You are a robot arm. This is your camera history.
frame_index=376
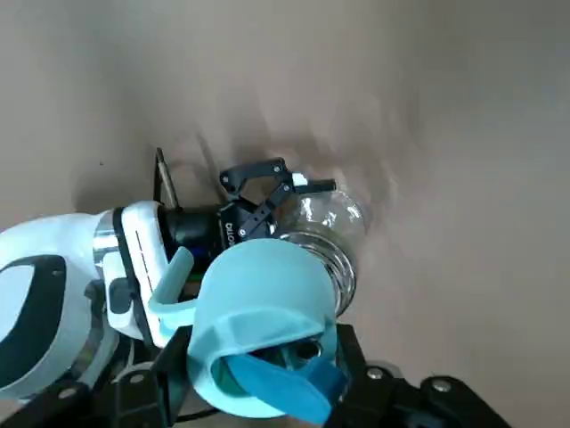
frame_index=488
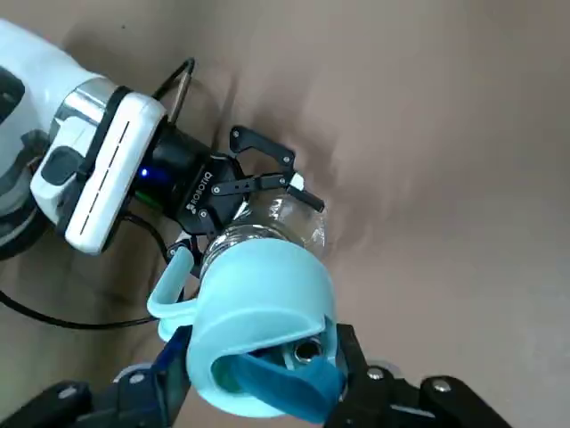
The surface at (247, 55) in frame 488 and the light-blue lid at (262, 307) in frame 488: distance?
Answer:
Approx. 28.5 cm
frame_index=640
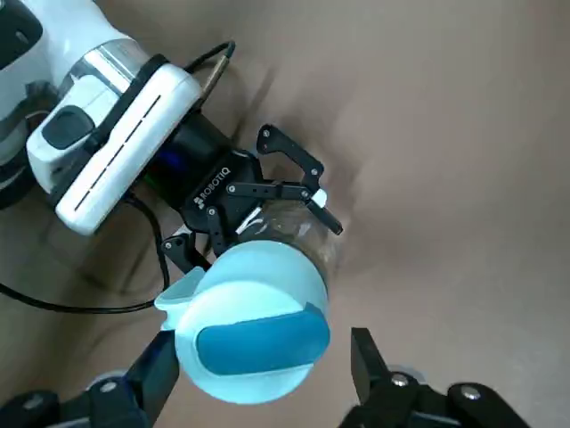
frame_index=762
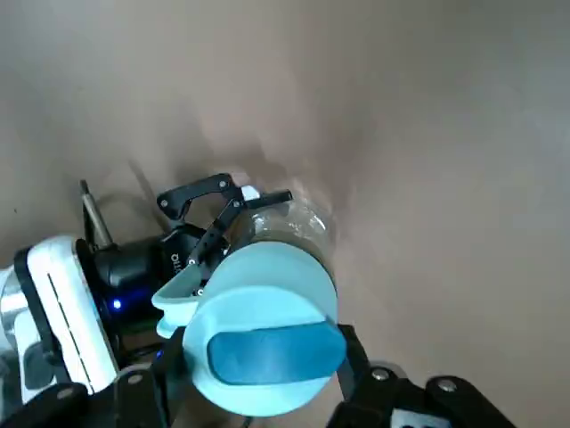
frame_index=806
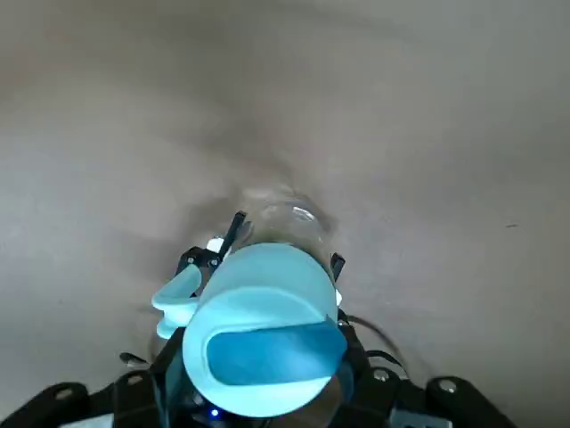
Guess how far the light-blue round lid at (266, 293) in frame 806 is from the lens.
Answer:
Approx. 12.2 cm
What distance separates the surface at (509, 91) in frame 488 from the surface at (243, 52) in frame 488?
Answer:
Approx. 24.7 cm
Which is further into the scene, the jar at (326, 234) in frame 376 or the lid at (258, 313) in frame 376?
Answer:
The jar
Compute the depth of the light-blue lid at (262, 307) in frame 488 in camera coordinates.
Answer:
Approx. 12.4 cm
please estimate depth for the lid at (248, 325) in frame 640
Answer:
Approx. 13.1 cm
